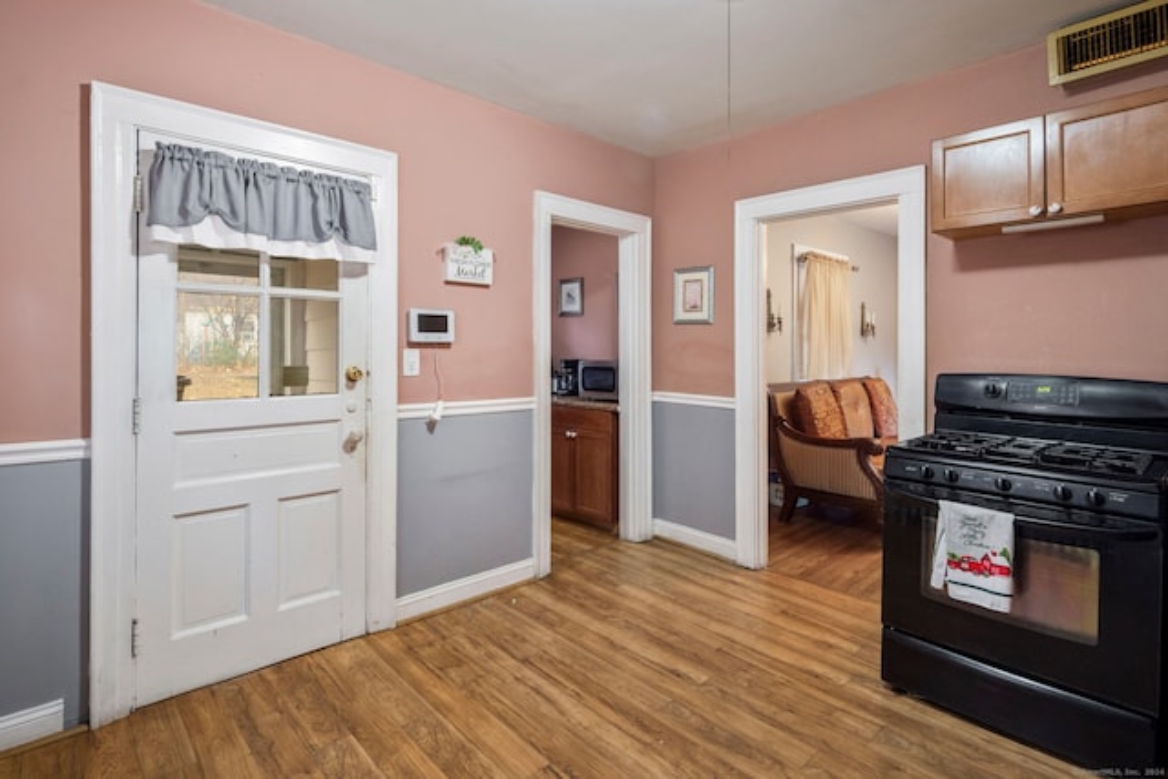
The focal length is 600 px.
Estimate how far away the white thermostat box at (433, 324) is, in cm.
282.4
